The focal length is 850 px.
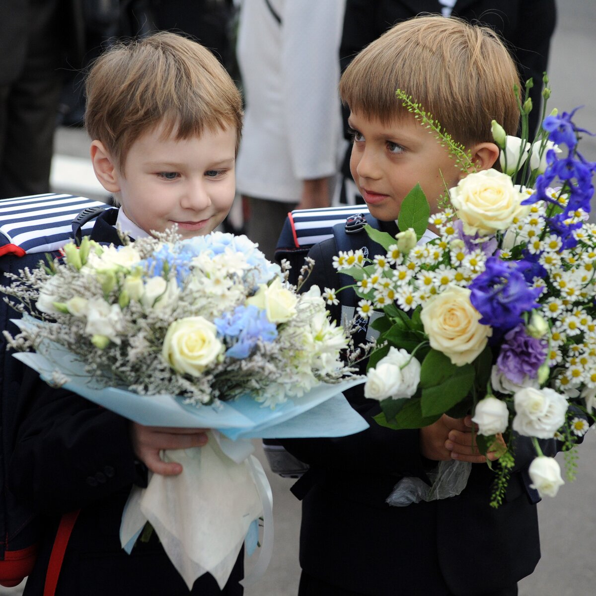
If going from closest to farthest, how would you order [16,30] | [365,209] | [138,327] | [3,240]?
[138,327], [3,240], [365,209], [16,30]

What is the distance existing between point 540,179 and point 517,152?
170 mm

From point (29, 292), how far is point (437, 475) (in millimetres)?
950

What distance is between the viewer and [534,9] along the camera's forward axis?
341cm

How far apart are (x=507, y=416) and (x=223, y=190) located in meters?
0.81

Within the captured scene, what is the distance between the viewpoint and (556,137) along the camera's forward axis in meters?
1.45

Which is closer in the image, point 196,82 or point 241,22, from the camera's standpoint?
point 196,82

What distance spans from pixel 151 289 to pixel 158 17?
438 centimetres

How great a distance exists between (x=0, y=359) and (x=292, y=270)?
761mm

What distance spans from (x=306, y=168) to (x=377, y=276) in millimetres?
2261

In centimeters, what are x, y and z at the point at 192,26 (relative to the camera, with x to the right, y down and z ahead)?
(-66, -169, 530)

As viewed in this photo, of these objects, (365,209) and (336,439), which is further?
(365,209)

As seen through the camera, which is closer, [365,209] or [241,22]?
[365,209]

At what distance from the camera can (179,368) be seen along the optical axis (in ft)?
4.51

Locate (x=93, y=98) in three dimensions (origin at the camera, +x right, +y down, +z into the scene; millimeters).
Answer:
(-475, -463, 1971)

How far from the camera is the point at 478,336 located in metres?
1.41

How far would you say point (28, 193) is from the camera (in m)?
4.89

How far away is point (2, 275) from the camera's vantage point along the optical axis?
1774 millimetres

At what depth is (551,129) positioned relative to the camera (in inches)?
56.6

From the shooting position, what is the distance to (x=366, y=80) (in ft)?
6.57

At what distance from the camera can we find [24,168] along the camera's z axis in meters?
4.88

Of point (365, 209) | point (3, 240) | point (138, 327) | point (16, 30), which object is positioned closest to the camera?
point (138, 327)

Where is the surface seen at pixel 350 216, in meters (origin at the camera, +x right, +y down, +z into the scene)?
(0.13, -0.20, 2.15)
